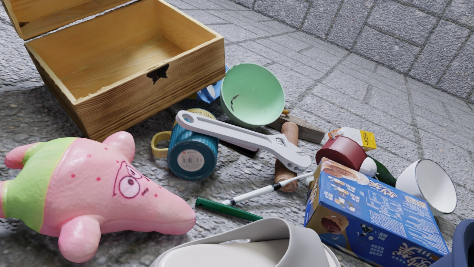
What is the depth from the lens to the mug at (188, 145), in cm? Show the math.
Edge pixels: (189, 108), (189, 180)
Real size across the view ≈ 12.1 cm
Size in pixels = 180 - 108 = 72 px
Focal length ≈ 340 px
Depth = focal length · real size / size in pixels = 340 · 12.1 / 72 = 57.1 cm
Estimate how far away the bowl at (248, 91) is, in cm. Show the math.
Edge pixels: (219, 97), (285, 97)
Real size across the view ≈ 14.6 cm
Size in pixels = 285 - 219 = 66 px
Depth = focal length · real size / size in pixels = 340 · 14.6 / 66 = 75.2 cm
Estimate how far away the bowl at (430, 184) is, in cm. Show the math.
Edge pixels: (402, 171), (454, 209)
Real size across the view ≈ 13.2 cm
Size in pixels = √((454 - 402)² + (209 - 171)²) = 64 px
Depth = focal length · real size / size in pixels = 340 · 13.2 / 64 = 70.1 cm
